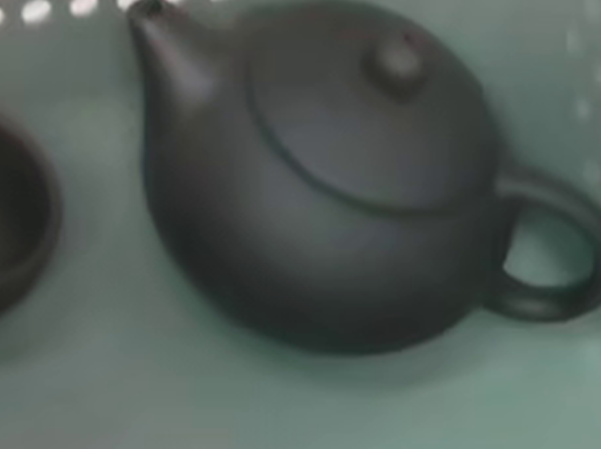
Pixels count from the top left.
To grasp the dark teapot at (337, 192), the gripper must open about 9 cm.
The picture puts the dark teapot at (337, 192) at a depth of 31 cm.
